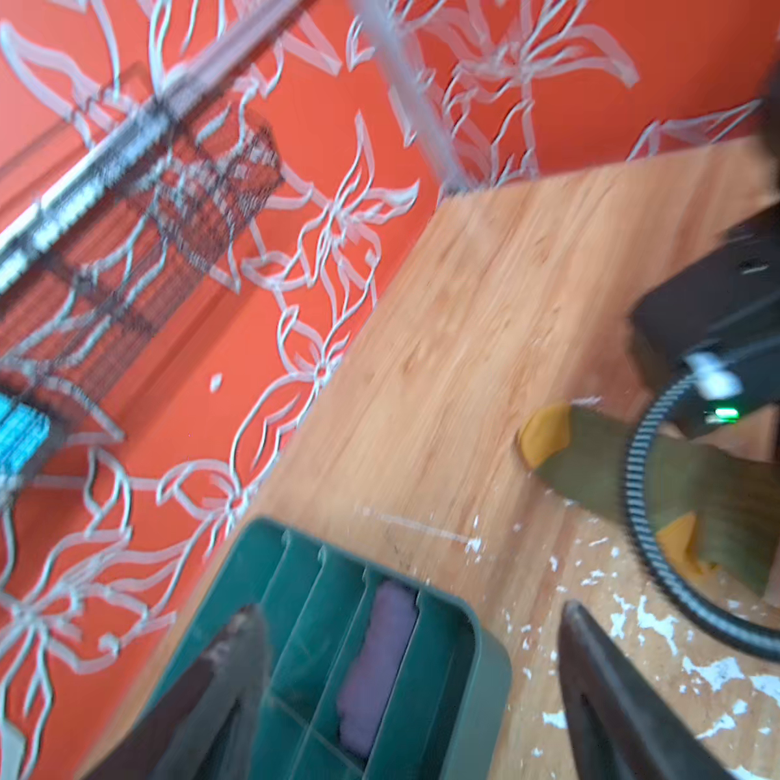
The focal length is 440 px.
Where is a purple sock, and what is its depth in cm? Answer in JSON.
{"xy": [380, 665], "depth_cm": 33.5}
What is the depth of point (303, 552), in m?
0.437
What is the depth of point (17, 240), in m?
0.437
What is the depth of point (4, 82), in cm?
43.0
